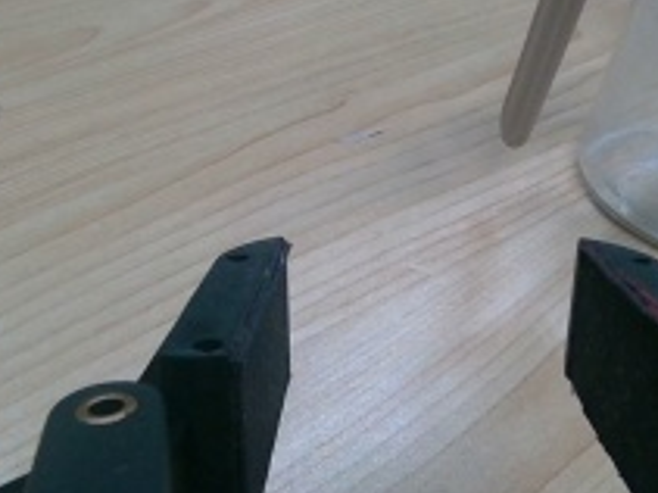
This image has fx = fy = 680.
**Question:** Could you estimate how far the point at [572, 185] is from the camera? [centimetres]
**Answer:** 21.5 cm from the camera.

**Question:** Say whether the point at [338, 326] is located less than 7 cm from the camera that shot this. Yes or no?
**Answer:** No.

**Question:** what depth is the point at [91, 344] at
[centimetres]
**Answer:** Close to 15.9 cm.

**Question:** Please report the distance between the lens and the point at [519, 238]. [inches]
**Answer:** 7.7 in or so.

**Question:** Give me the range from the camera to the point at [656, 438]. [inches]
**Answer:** Its depth is about 3.0 in.

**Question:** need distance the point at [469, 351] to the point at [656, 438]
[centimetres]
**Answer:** Roughly 9.0 cm.

